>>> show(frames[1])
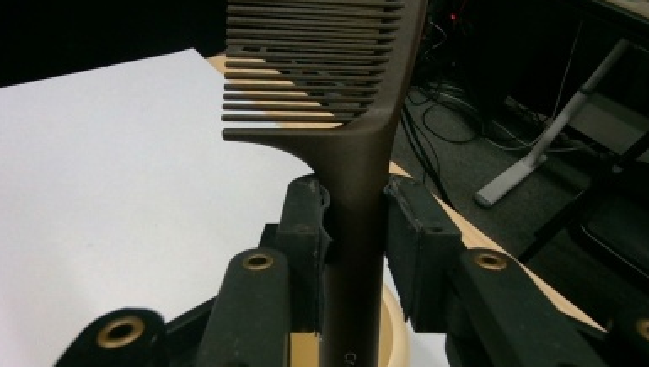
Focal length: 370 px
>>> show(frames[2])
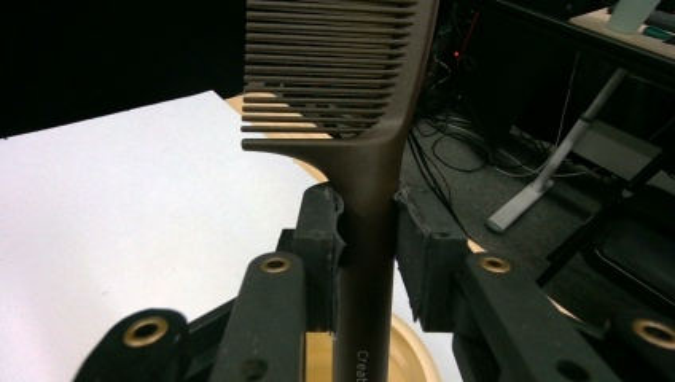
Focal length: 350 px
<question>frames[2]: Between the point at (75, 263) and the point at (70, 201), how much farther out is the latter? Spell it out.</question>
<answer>Four centimetres.</answer>
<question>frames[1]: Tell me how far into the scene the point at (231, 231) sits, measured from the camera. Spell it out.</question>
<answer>Thirty-three centimetres.</answer>
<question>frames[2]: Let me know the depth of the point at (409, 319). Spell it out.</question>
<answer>Twenty-nine centimetres.</answer>
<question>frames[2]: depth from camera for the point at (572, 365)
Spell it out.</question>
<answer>Four centimetres.</answer>
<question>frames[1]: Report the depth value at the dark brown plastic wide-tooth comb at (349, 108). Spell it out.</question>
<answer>Eight centimetres.</answer>
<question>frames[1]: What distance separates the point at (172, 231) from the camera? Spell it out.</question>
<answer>Thirty-two centimetres.</answer>
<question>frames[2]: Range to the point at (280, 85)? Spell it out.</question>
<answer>Eight centimetres.</answer>
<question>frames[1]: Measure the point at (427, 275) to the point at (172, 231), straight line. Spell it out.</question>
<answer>Twenty-nine centimetres.</answer>
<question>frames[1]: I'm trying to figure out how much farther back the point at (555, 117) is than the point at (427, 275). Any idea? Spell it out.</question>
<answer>One hundred forty-two centimetres.</answer>
